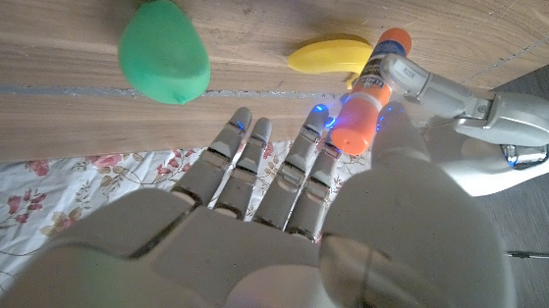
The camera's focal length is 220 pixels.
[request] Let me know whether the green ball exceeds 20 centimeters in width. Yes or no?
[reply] No.
